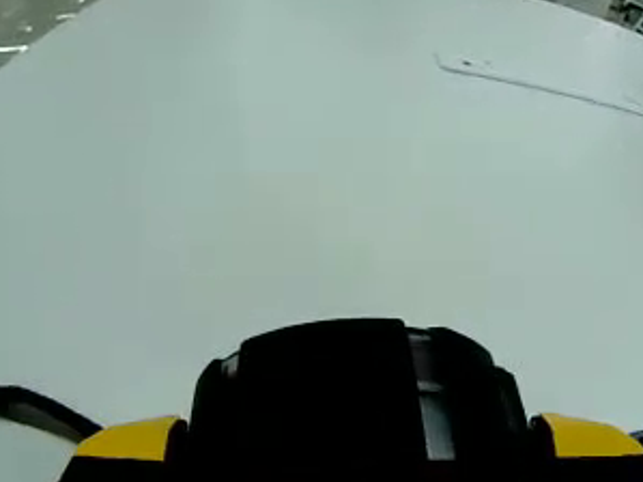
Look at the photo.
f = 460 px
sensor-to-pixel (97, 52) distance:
38.3 cm
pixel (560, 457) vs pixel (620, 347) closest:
pixel (560, 457)
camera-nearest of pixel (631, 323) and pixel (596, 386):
pixel (596, 386)
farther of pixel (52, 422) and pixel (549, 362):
pixel (549, 362)
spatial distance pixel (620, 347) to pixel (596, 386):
3.3 cm
